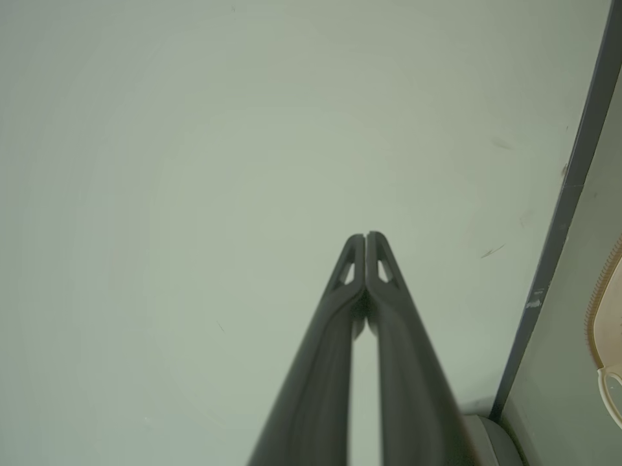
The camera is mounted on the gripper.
estimated 3D distance, the spot at pixel (x=169, y=61) to the spot at pixel (x=400, y=149): 35.7 centimeters
the spot at pixel (x=525, y=309) distance to camera: 76.0 centimeters
camera range gap the spot at pixel (x=507, y=364) over the spot at pixel (x=470, y=170): 38.0 centimeters
camera-to-spot at pixel (x=169, y=61) distance: 44.6 centimeters
